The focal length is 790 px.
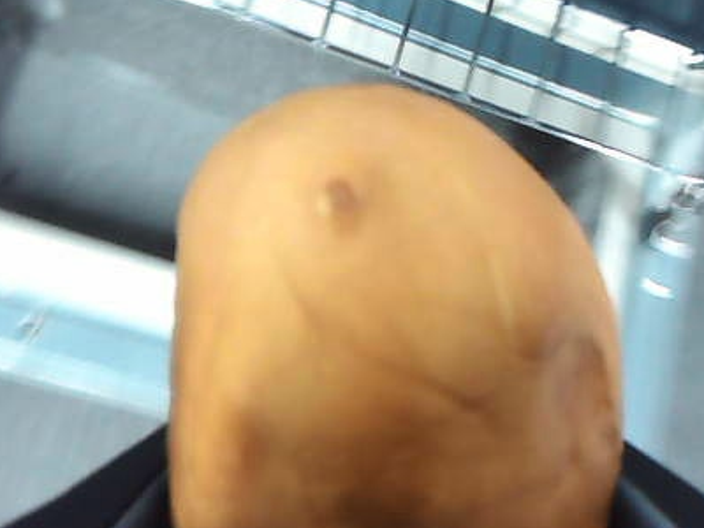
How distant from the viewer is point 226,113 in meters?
0.311

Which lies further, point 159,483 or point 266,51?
point 266,51

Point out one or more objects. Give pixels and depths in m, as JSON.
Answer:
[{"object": "potato", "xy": [391, 381], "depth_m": 0.078}]

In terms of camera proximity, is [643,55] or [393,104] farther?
[643,55]

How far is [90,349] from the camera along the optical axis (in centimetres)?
29.1

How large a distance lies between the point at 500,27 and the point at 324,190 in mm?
225

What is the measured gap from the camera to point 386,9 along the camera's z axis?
0.948 ft

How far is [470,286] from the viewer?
8.0cm

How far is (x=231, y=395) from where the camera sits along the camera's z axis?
0.081m

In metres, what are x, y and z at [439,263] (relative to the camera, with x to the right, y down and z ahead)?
(0.009, 0.000, 0.080)

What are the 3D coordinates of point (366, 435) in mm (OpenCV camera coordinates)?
(1, 17, 78)

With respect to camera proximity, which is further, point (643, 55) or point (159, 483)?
point (643, 55)

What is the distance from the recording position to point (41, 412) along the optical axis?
286 millimetres

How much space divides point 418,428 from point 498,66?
243 millimetres

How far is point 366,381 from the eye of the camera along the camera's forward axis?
0.078m

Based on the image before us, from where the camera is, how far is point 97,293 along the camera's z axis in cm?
29.3

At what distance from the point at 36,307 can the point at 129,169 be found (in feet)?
0.195

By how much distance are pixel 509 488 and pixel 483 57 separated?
239 millimetres
